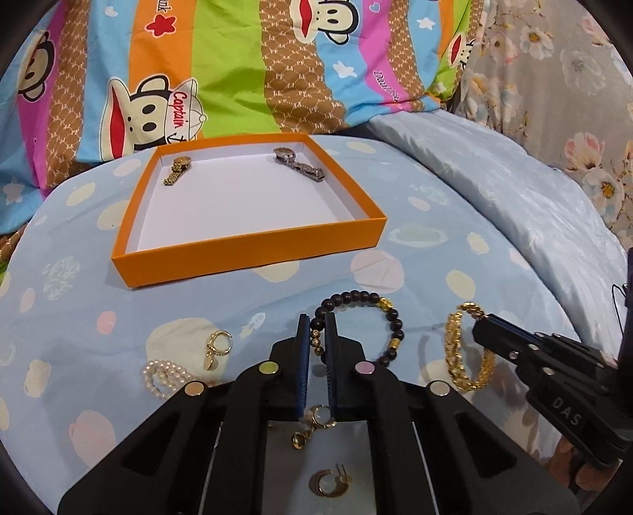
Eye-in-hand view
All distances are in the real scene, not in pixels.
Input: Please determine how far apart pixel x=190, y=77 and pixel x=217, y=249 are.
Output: That's roughly 40.8 centimeters.
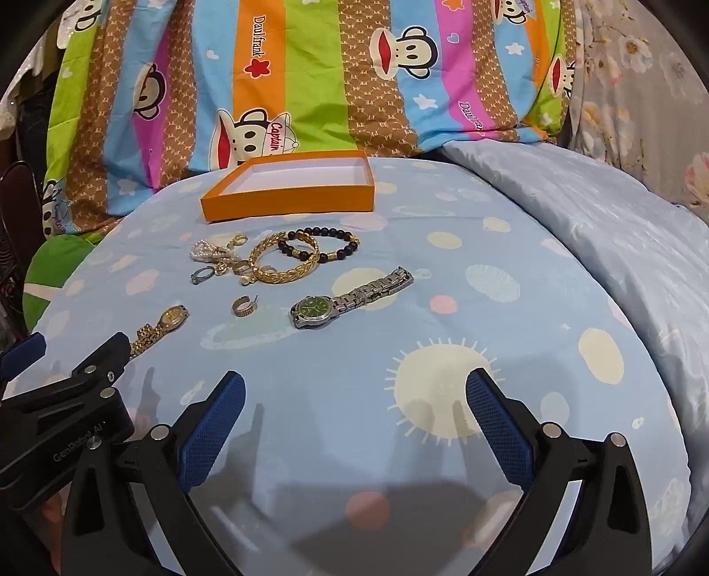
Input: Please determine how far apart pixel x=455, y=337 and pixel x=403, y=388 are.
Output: That's roughly 5.0 centimeters.
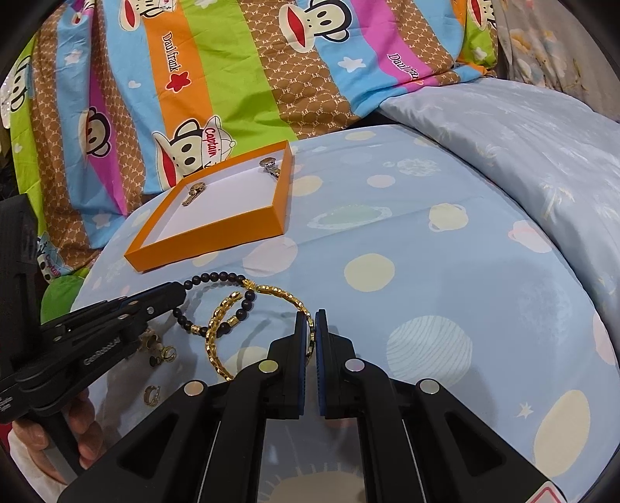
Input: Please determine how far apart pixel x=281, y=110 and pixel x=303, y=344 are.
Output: That's roughly 52.8 centimeters.
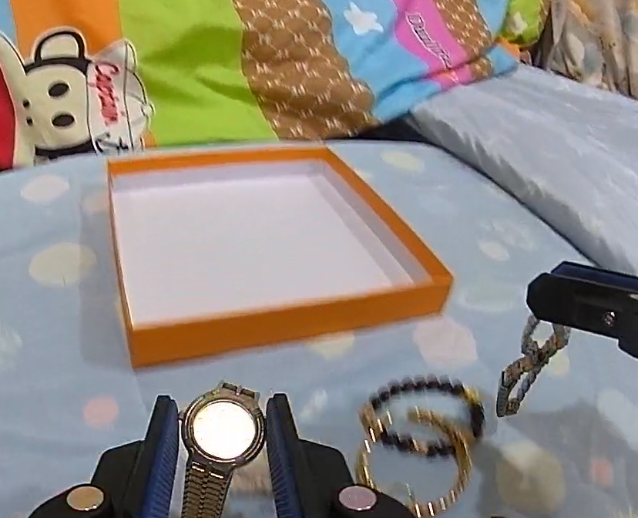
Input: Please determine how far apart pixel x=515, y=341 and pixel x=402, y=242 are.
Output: That's roughly 11.1 centimeters.
